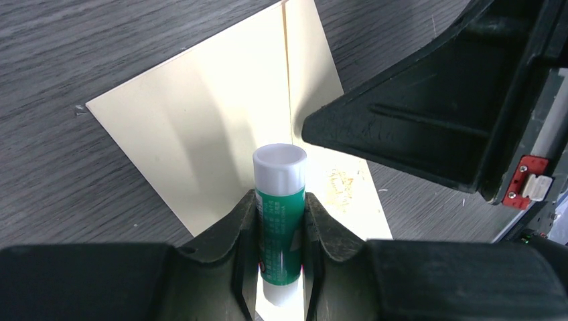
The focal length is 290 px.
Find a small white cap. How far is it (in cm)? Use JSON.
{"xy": [278, 158], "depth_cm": 10.2}
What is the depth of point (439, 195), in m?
0.248
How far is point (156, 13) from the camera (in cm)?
10.8
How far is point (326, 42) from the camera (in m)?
0.149
